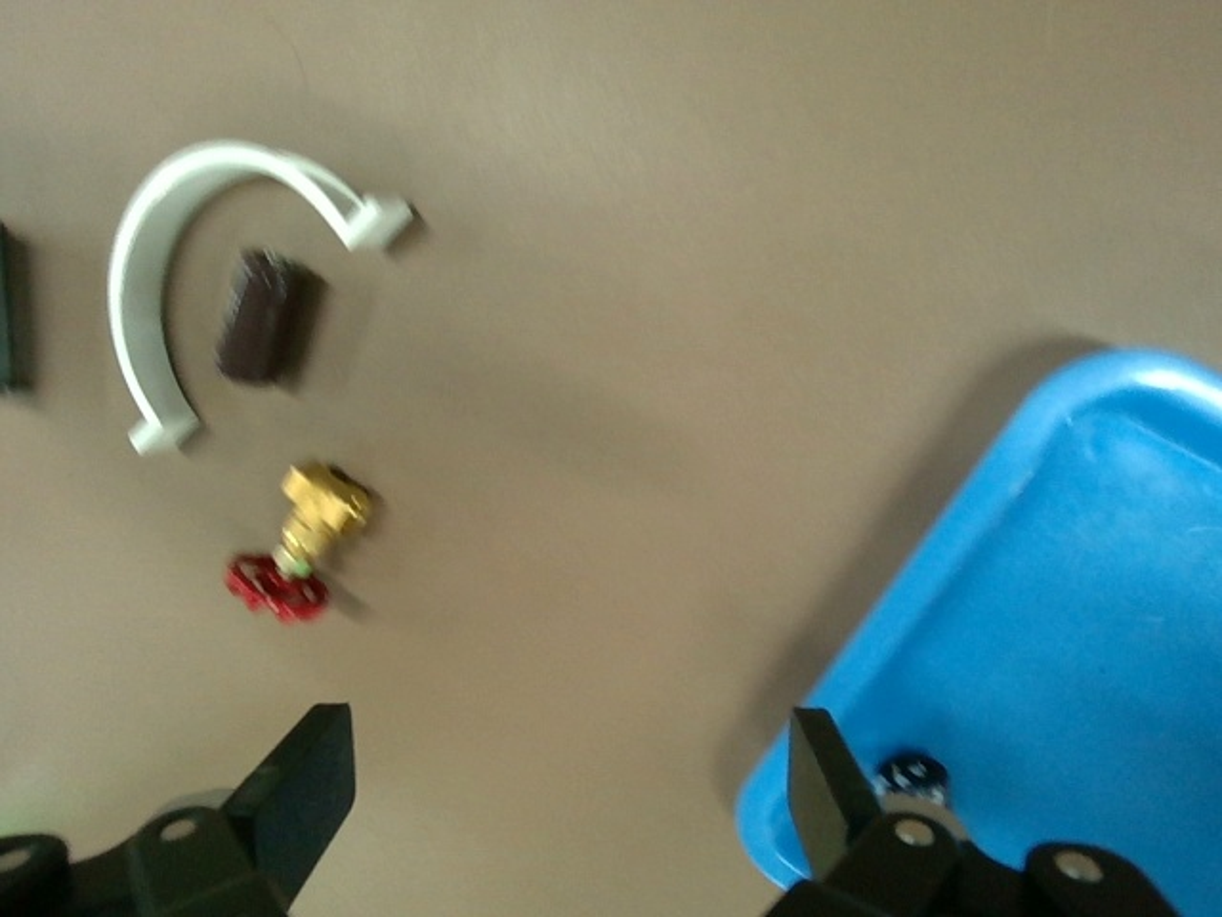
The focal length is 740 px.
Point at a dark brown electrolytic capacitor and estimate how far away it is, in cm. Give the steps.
Position in the image: (270, 281)
Edge pixels: (239, 380), (280, 254)
Apparent span = √((280 − 239)² + (380 − 254)²) = 133 px
Actual span ≈ 6.3 cm
Distance = focal length × actual span ÷ apparent span = 740 × 6.3 ÷ 133 = 35.1 cm
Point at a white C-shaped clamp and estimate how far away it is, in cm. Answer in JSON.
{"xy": [197, 172], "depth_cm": 34.8}
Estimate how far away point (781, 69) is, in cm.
28.5
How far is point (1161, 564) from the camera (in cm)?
27.9
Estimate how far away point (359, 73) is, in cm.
33.4
